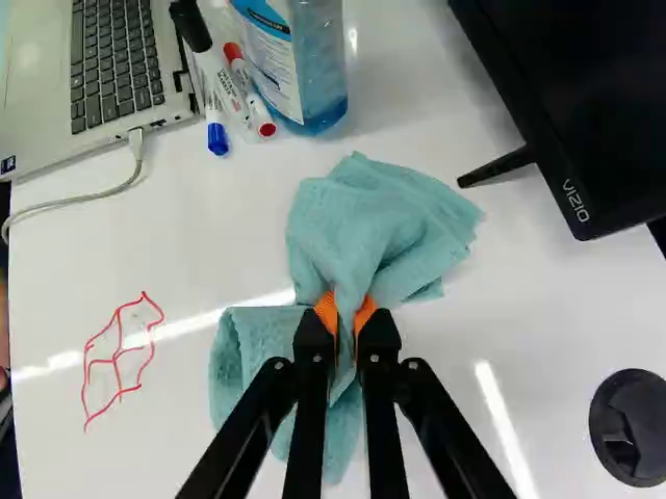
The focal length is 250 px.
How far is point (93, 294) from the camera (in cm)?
22.2
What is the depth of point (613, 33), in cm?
12.5
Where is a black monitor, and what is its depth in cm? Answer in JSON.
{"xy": [577, 67], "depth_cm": 15.0}
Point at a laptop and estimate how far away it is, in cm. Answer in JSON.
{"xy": [94, 70], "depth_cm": 26.2}
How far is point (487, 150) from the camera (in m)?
0.25
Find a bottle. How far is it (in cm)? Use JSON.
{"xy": [292, 36], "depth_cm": 15.8}
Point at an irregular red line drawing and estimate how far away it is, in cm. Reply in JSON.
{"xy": [119, 352], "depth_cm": 21.1}
